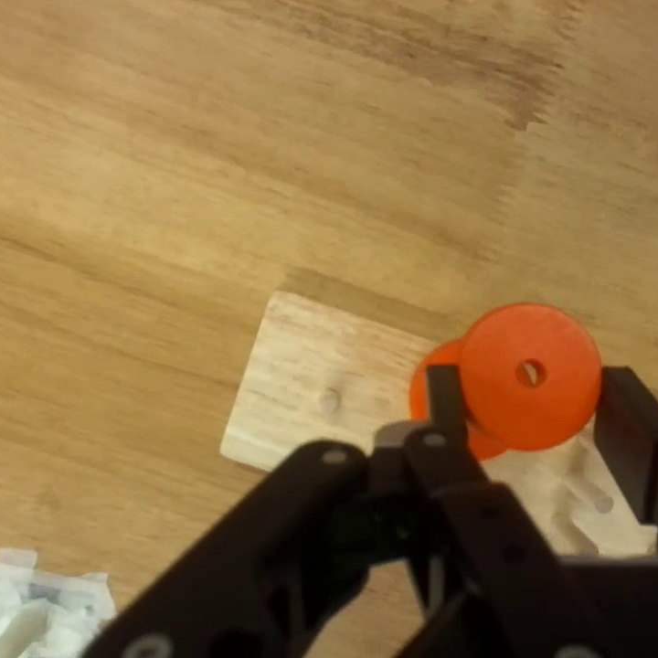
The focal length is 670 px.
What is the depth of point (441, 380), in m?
0.154
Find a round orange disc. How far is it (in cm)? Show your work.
Location: (532, 364)
Edges: (530, 303), (530, 450)
Apparent span = 450 - 303 = 147 px
True span ≈ 3.5 cm
Depth = focal length · true span / apparent span = 670 · 3.5 / 147 = 16.0 cm
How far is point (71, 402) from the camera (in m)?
0.210
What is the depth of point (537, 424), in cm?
16.0
